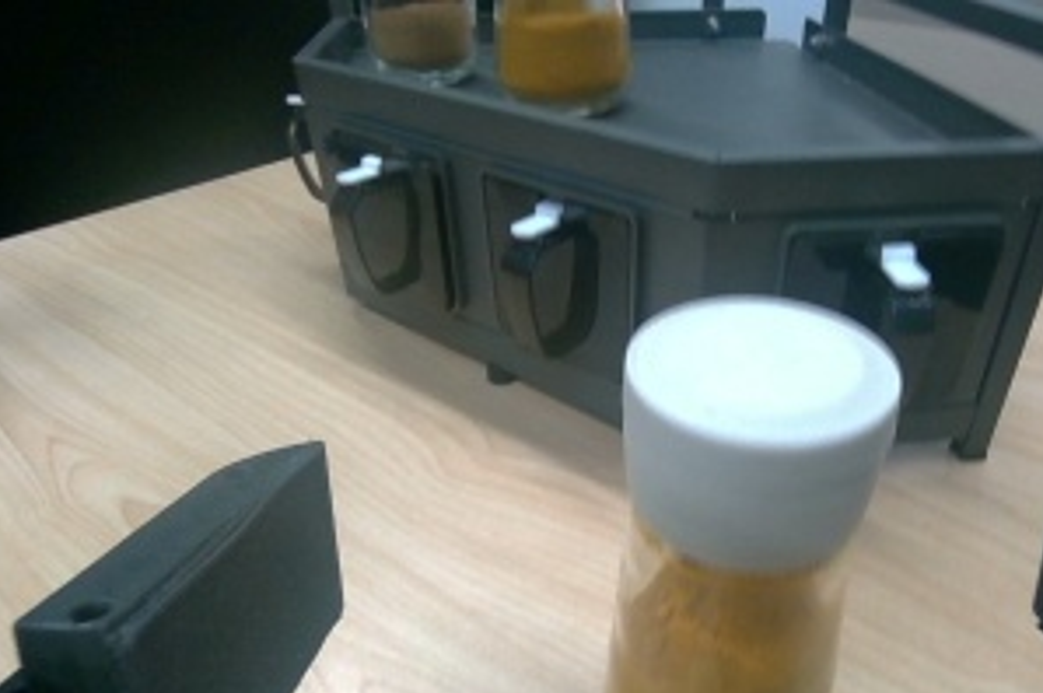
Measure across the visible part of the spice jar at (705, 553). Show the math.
True size ~ 5.7 cm
Opposite edges: (628, 550), (848, 561)
Size in pixels = sqrt((848 - 628)**2 + (561 - 550)**2) = 220 px
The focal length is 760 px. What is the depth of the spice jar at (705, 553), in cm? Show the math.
Depth = focal length * true size / size in pixels = 760 * 5.7 / 220 = 19.7 cm
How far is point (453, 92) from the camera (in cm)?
36.4
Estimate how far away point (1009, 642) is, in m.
0.302
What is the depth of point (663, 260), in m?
0.328
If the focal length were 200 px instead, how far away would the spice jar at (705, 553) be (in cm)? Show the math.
Depth = focal length * true size / size in pixels = 200 * 5.7 / 220 = 5.2 cm
